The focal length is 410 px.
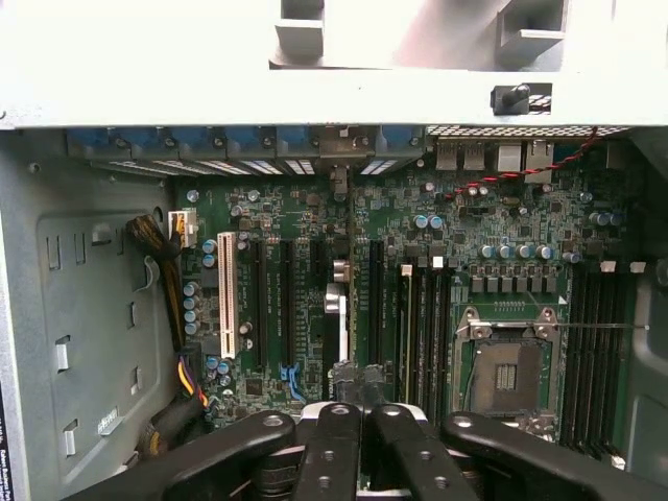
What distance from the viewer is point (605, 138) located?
9.67 inches

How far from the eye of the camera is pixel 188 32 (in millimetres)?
284

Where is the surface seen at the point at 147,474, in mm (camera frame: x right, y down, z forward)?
(-36, 43, 80)

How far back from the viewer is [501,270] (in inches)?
11.33

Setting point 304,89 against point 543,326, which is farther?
point 543,326

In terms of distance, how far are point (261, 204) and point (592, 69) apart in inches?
9.98

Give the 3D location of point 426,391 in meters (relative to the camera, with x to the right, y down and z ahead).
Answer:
(0.067, 0.098, 0.295)

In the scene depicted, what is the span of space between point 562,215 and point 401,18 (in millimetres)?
177

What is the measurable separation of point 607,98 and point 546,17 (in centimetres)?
17.0

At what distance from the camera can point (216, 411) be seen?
299 mm

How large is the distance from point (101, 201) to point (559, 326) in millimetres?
298

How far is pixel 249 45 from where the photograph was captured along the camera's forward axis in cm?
28.5

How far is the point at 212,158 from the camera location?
175 millimetres

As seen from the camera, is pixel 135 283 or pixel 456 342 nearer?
pixel 135 283

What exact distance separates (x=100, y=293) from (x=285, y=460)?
151mm

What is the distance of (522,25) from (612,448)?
0.306 m

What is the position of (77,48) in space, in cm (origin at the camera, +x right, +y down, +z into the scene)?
(-17.7, -14.3, 28.1)

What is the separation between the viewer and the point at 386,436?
96 millimetres

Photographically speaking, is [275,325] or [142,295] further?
[275,325]

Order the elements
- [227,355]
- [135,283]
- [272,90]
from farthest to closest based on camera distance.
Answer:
[227,355] > [135,283] > [272,90]

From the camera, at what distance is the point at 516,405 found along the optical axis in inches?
11.72

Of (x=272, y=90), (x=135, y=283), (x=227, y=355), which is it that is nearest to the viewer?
(x=272, y=90)

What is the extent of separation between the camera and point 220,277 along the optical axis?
0.274 metres
